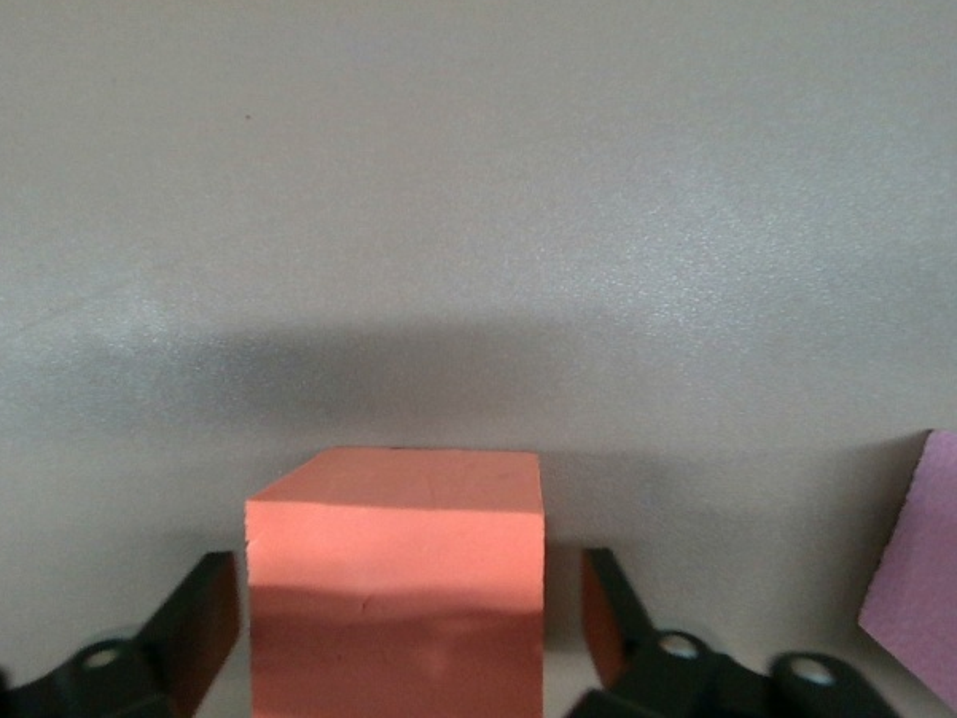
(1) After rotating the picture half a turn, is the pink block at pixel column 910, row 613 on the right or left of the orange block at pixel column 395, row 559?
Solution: left
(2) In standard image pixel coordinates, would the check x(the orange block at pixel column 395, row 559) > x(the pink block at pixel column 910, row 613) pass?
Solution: no
